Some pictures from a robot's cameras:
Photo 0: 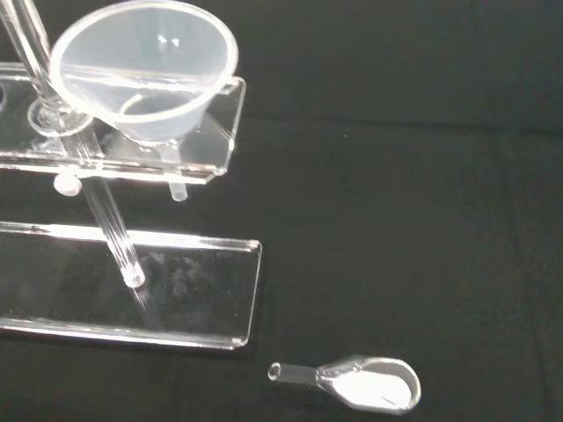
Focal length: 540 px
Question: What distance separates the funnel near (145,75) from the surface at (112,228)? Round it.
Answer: That's roughly 5 inches.

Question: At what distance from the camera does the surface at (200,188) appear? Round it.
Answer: Its depth is about 20 inches.

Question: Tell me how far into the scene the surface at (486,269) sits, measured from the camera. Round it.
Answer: 18 inches.

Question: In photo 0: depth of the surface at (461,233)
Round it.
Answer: Approximately 19 inches.

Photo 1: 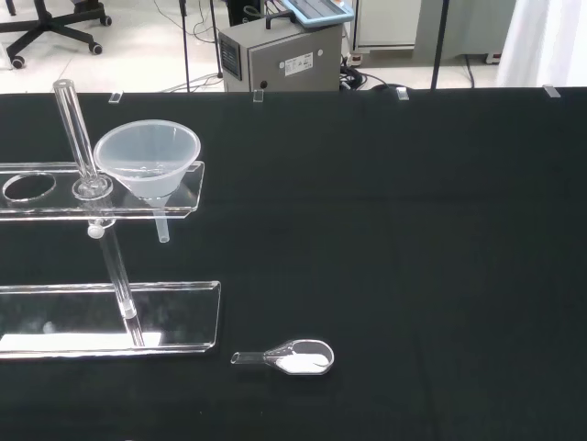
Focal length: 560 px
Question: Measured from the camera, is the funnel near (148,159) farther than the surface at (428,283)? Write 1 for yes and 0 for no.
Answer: 0

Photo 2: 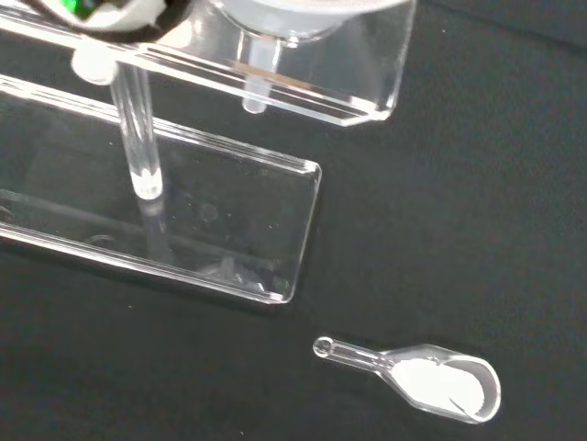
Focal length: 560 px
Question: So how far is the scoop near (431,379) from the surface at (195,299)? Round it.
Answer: Estimated: 6 inches.

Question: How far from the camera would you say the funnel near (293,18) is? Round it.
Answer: About 6 inches.

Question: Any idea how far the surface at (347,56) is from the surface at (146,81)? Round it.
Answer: 4 inches or so.

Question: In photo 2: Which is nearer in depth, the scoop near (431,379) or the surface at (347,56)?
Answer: The surface at (347,56) is nearer the lens.

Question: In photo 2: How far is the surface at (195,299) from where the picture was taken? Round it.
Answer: Around 13 inches.

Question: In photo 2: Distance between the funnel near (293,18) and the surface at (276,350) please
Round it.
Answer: Best guess: 8 inches.

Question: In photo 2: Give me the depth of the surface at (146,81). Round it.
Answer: Close to 10 inches.

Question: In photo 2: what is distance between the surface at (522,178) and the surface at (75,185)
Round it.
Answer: They're about 12 inches apart.

